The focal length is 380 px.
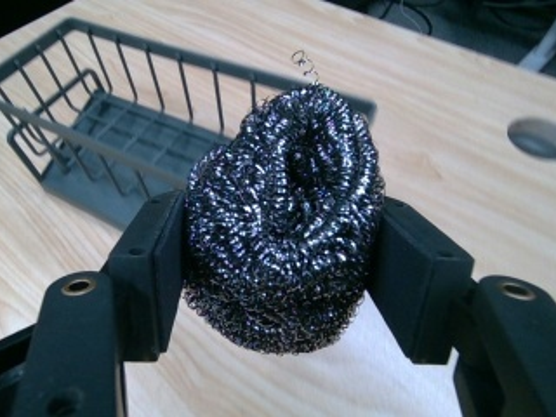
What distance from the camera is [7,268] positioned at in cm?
25.8

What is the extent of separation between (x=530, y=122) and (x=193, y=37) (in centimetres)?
34.7

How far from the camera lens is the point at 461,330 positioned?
0.072 metres

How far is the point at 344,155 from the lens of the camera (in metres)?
0.085

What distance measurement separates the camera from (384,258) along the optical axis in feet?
0.284

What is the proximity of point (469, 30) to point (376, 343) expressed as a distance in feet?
5.673

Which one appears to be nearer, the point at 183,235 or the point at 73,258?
the point at 183,235

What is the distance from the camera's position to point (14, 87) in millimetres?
378

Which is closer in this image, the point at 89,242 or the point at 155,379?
the point at 155,379

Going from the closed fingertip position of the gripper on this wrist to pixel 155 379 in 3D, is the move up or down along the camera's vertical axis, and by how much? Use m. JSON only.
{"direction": "down", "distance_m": 0.096}

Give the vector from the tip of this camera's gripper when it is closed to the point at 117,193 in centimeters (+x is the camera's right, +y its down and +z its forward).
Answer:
(-11.8, -1.7, 15.9)

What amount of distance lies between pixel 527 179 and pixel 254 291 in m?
0.302

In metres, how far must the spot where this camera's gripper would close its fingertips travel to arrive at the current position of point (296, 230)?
0.032

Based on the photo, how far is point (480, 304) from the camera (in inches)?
2.64

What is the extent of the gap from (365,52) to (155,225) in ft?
1.254

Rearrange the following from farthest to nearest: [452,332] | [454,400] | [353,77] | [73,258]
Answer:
[353,77], [73,258], [454,400], [452,332]

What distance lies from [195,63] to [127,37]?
0.186 feet

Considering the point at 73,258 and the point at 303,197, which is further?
the point at 73,258

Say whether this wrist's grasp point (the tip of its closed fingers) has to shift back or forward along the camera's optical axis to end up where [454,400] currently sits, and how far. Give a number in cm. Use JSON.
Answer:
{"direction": "forward", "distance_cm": 10.4}

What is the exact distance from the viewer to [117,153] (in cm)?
19.7

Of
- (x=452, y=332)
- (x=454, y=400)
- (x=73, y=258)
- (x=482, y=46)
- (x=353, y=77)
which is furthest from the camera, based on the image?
(x=482, y=46)

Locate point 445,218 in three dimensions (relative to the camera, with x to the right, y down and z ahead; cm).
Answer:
(12.0, 0.7, 28.5)

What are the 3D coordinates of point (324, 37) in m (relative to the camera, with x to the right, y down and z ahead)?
(0.050, -0.189, 0.421)

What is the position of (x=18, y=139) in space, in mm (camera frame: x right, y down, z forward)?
(-246, -65, 334)

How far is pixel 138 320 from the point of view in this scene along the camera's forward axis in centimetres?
7.0

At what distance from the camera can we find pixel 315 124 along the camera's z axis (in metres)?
0.088

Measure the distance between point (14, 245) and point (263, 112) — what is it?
271mm
